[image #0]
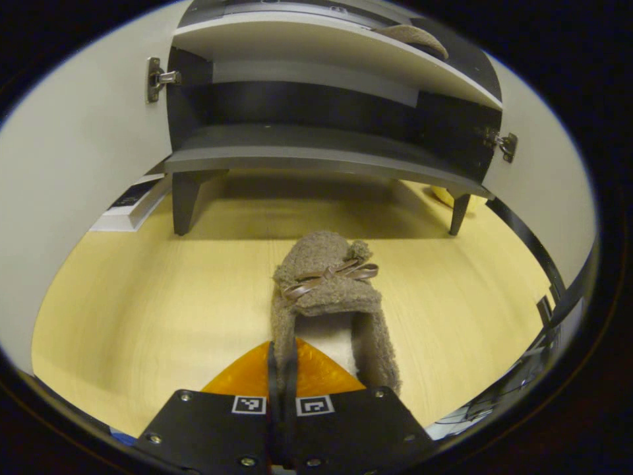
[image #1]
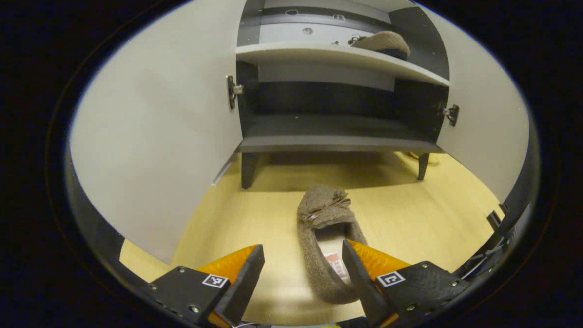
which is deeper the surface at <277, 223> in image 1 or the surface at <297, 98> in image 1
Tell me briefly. The surface at <297, 98> in image 1.
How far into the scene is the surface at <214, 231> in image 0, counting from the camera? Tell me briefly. Maybe 25.9 cm.
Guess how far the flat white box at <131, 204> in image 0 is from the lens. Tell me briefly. Somewhere near 22.8 cm.
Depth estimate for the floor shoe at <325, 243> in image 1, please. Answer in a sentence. I'd say 21.9 cm.
